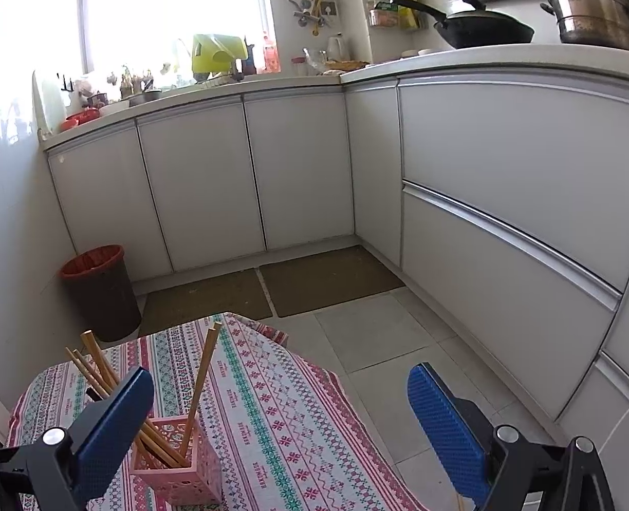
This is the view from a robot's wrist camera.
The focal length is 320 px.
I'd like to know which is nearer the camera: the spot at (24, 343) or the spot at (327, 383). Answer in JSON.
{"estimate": "spot at (327, 383)"}
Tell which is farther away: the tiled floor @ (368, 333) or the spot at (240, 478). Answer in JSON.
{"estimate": "tiled floor @ (368, 333)"}
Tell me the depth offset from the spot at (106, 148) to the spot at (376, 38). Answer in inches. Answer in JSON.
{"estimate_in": 14.1}
